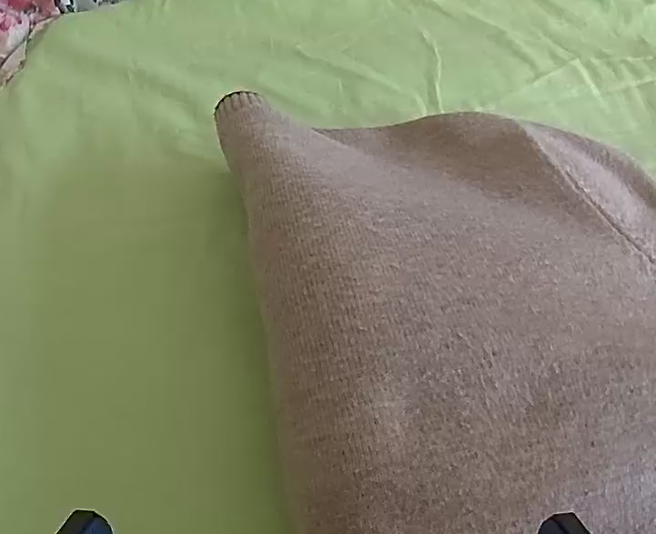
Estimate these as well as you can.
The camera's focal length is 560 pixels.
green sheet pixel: (17,342)
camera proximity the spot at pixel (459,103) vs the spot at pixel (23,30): The spot at pixel (459,103).
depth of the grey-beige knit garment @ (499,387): 194 millimetres.
